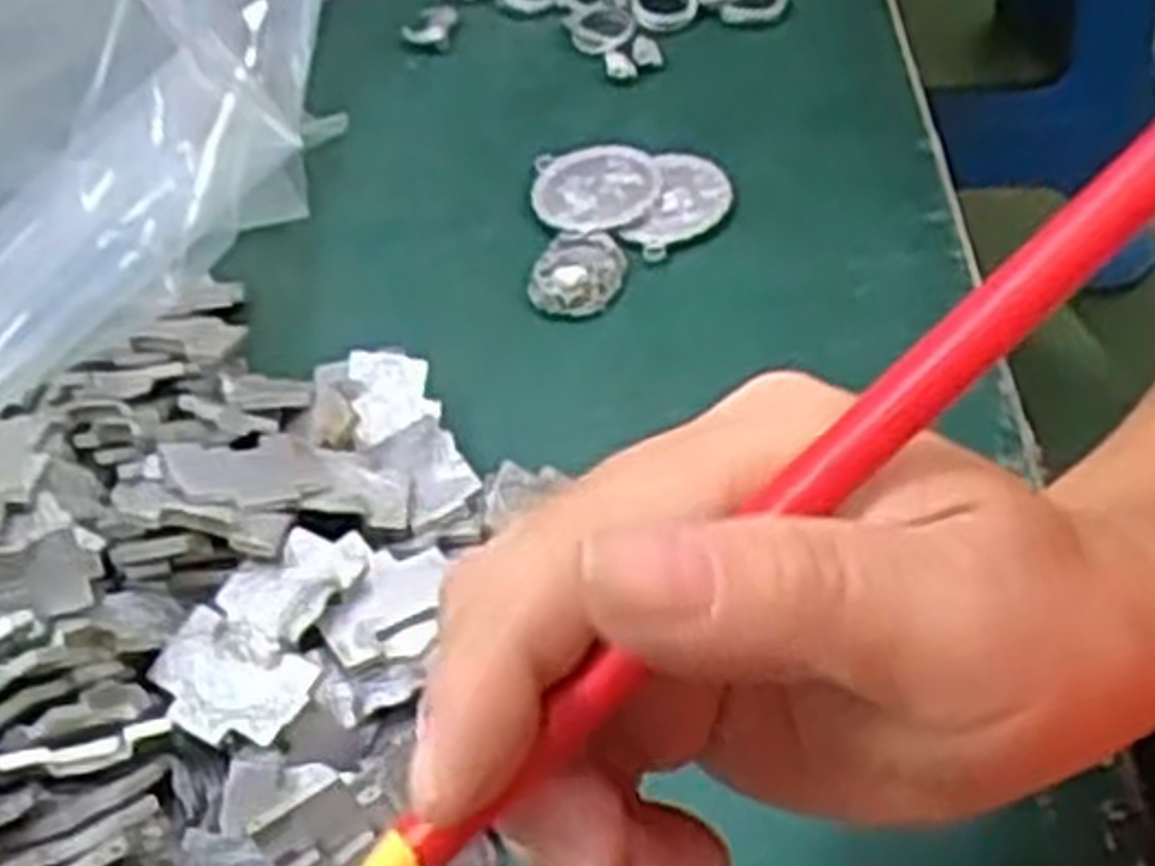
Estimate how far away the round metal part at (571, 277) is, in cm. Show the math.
Opposite edges: (529, 275), (626, 275)
Physical size ≈ 2.6 cm
Size in pixels = 626 − 529 = 97 px
Focal length ≈ 1580 px
Depth = focal length × physical size / size in pixels = 1580 × 2.6 / 97 = 42.4 cm
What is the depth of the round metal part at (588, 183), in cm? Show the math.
Opposite edges: (530, 187), (662, 187)
Physical size ≈ 3.7 cm
Size in pixels = 662 − 530 = 132 px
Depth = focal length × physical size / size in pixels = 1580 × 3.7 / 132 = 44.3 cm
